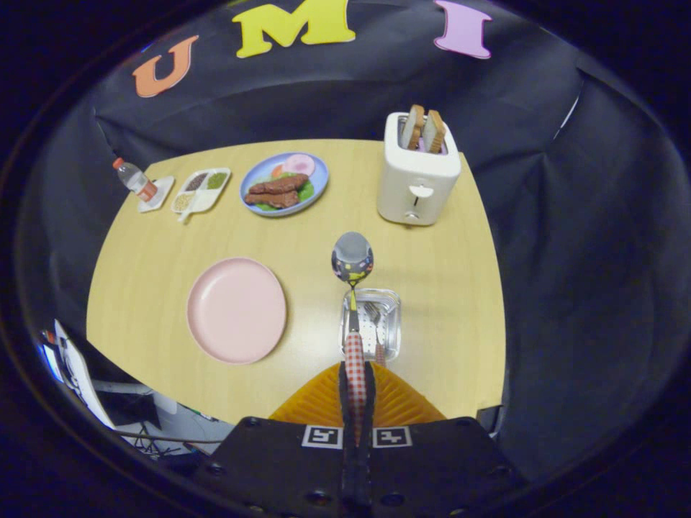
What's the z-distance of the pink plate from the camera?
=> 37.0 cm
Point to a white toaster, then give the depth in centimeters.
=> [417, 173], 30.3 cm
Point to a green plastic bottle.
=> No green plastic bottle visible
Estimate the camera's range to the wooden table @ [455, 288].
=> 38.1 cm
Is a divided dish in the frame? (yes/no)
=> Yes
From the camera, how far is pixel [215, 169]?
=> 52.4 cm
